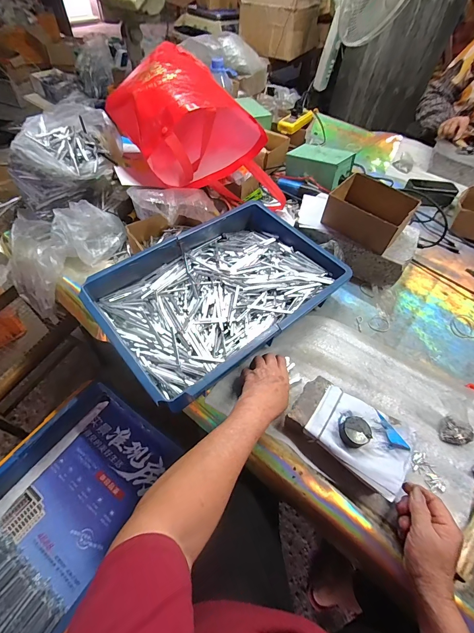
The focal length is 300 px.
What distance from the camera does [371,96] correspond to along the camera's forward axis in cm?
144.6

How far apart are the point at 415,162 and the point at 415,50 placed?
750 mm

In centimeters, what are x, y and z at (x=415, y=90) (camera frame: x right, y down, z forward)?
(84.1, -106.3, 140.4)

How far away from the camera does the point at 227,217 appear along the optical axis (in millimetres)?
639

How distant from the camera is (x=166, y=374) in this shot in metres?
0.473

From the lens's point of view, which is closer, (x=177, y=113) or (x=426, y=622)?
(x=426, y=622)

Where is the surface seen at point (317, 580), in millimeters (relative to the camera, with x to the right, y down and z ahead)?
(191, 624, 708)

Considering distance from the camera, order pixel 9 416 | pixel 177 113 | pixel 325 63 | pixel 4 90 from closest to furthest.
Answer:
pixel 177 113 < pixel 9 416 < pixel 325 63 < pixel 4 90

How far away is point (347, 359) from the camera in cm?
52.3

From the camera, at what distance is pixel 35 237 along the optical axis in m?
0.663

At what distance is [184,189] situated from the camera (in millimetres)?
676

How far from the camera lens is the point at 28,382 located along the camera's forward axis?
936mm

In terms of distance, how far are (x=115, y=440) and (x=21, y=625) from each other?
0.995 ft

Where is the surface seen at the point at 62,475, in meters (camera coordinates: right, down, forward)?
(-0.367, 0.335, 0.628)

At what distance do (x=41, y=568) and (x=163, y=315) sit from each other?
50.7 cm

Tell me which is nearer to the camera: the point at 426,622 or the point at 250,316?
the point at 426,622

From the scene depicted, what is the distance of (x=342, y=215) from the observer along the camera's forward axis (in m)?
0.598

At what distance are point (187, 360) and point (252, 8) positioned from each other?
1346mm

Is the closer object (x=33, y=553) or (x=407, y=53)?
(x=33, y=553)

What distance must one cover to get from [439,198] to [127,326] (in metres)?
0.860

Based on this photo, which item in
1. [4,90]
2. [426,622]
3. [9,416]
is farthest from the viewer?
[4,90]

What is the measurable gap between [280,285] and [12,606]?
712 millimetres

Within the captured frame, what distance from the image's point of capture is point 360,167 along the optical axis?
90.3 centimetres
